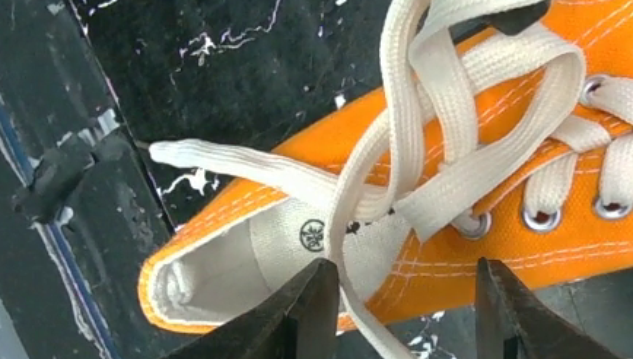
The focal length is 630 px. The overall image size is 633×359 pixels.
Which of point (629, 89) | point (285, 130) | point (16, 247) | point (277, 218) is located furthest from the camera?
point (16, 247)

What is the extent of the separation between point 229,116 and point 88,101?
0.247 ft

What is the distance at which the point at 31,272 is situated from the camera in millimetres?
333

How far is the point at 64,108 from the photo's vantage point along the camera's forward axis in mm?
304

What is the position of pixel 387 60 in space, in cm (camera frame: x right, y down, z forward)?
(1.5, -2.4, 13.1)

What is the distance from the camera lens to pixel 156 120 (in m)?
0.276

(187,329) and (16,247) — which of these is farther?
(16,247)

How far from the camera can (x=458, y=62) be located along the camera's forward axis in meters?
0.129

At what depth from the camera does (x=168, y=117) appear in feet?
0.893

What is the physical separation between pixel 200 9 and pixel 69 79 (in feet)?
0.260

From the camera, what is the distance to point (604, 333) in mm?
193

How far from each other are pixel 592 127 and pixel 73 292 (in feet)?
0.857

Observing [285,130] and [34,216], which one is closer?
[285,130]

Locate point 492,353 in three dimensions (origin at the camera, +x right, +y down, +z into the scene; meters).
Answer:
(0.030, 0.030, 0.105)

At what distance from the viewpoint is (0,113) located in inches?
12.78

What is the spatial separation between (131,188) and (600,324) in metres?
0.202

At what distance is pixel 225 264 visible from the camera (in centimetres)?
21.4

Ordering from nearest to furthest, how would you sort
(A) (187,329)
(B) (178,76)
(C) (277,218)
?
1. (A) (187,329)
2. (C) (277,218)
3. (B) (178,76)

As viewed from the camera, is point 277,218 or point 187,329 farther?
point 277,218

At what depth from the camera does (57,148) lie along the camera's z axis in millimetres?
301

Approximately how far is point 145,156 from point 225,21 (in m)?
0.070

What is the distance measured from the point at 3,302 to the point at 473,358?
0.248m

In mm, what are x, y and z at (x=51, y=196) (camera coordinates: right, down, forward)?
(-116, 8, 309)
